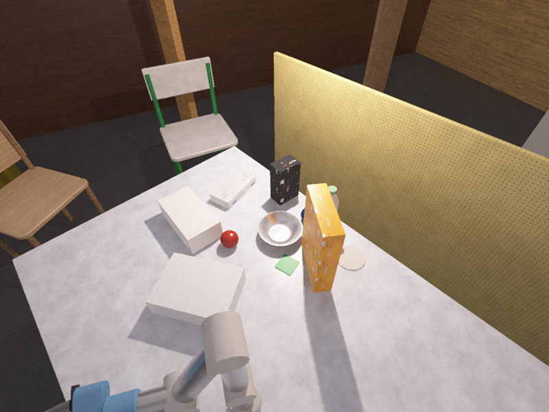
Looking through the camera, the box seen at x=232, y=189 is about one thousand two hundred five millimetres away.
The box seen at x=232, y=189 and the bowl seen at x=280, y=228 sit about two hundred fifty-nine millimetres from each other.
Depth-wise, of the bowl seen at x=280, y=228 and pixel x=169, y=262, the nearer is pixel x=169, y=262.
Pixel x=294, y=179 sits one thousand one hundred forty-six millimetres from the camera.
